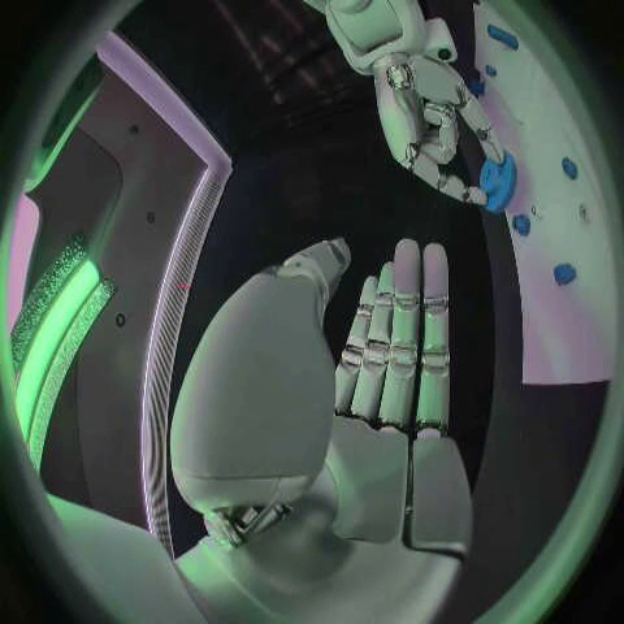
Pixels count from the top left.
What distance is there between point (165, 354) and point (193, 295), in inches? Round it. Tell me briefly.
Roughly 13 inches.

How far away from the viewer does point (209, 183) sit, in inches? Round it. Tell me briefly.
Maybe 45 inches.

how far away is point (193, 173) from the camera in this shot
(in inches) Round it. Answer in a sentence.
The depth is 40 inches.

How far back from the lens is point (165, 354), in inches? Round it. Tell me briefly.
32 inches.

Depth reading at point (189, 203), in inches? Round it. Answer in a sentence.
It's roughly 40 inches from the lens.

